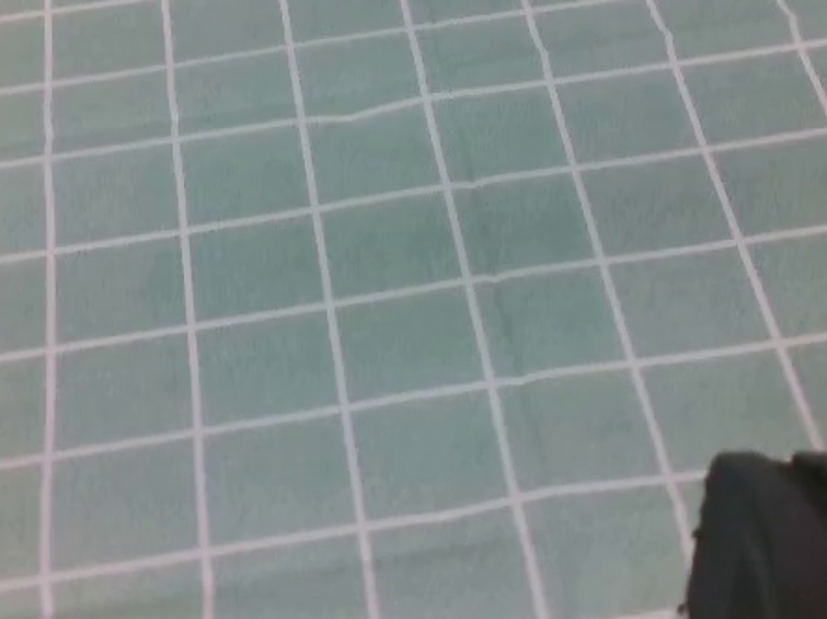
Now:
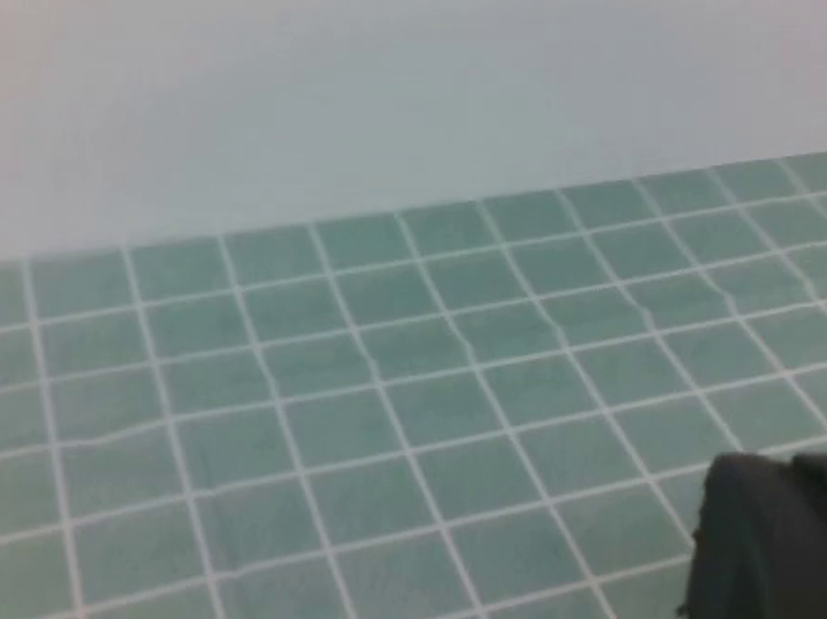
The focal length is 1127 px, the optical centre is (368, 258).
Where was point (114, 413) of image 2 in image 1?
[362, 114]
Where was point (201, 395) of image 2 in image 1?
[456, 96]
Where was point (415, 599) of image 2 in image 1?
[691, 341]
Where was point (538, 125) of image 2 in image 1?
out of view
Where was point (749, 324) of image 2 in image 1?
out of view
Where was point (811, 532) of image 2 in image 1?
on the gripper
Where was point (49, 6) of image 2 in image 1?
out of view
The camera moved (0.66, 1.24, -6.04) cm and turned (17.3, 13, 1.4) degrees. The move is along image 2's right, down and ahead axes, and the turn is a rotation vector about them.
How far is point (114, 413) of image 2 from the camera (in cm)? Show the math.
Same point in image 1: (362, 114)
Lens distortion: small
Without the rotation = (362, 114) rotated by (-17.3, -13, -1.4) degrees = (99, 463)
Parallax in y = 463 - 413 = 50 px
Pixels from centre = 463 - 258 = 205 px
Depth = (focal length · move down - pixels from centre · move ahead) / parallax = (1127 · 1.24 - 205 · (-6.04)) / 50 = (1397.48 - (-1238.2)) / 50 = 2635.68 / 50 = 52.7 cm
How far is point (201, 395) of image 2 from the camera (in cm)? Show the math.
Same point in image 1: (456, 96)
Lens distortion: small
Without the rotation = (456, 96) rotated by (-17.3, -13, -1.4) degrees = (197, 442)
Parallax in y = 442 - 395 = 47 px
Pixels from centre = 442 - 258 = 184 px
Depth = (focal length · move down - pixels from centre · move ahead) / parallax = (1127 · 1.24 - 184 · (-6.04)) / 47 = (1397.48 - (-1111.36)) / 47 = 2508.84 / 47 = 53.4 cm
